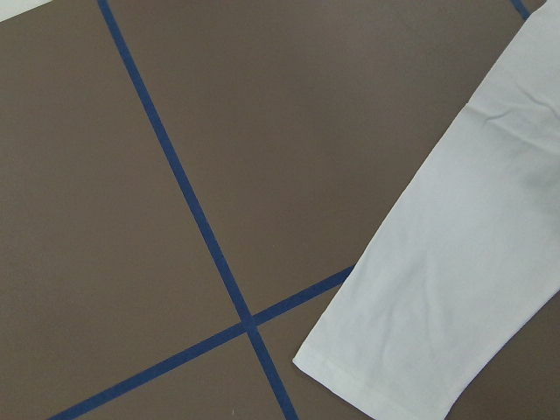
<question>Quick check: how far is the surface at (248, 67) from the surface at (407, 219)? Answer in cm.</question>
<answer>21.9 cm</answer>
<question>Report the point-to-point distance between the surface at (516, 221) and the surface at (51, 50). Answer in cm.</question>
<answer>49.4 cm</answer>
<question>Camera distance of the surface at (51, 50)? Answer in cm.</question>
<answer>42.2 cm</answer>
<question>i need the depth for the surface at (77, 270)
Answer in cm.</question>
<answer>36.9 cm</answer>
